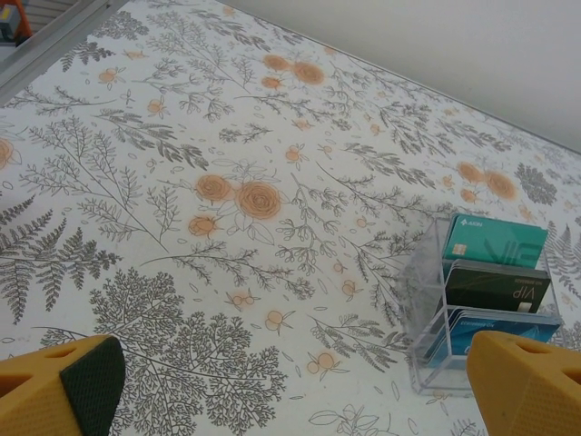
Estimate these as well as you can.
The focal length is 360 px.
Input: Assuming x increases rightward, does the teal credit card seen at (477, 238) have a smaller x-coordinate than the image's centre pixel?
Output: No
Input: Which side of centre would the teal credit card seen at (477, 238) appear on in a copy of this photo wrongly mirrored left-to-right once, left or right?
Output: Left
